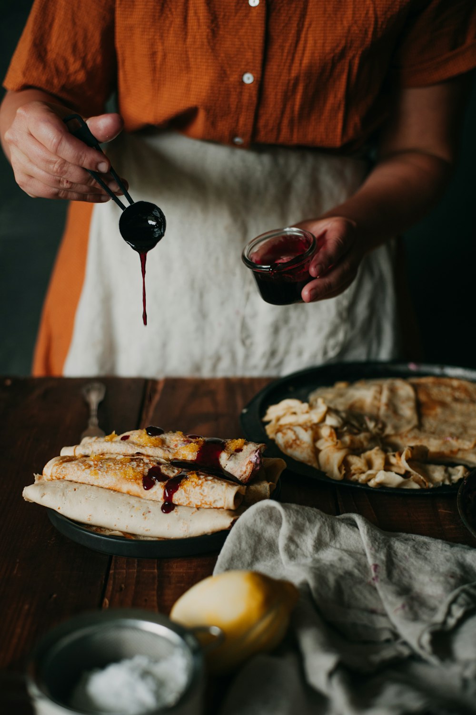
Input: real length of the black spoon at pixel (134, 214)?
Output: Roughly 0.148 m.
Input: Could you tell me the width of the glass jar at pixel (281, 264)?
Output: roughly 0.076 m
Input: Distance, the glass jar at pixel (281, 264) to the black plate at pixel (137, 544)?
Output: I'd say 0.299 m.
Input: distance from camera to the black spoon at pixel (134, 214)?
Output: Its depth is about 0.926 m.
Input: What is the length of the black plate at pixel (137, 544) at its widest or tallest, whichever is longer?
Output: Estimated 0.187 m.
